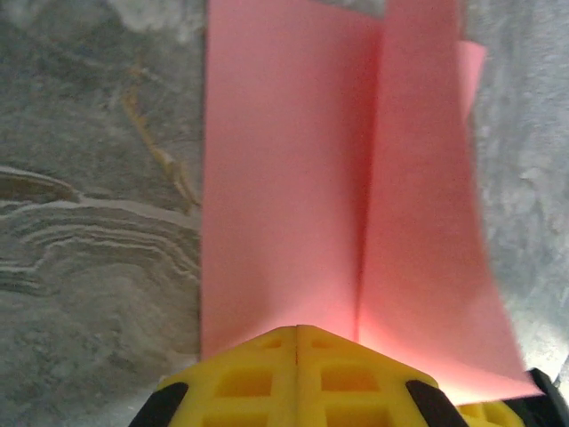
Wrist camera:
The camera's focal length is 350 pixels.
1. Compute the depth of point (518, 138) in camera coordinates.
6.3 inches
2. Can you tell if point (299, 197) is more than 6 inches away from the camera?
no
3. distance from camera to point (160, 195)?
2.8 inches
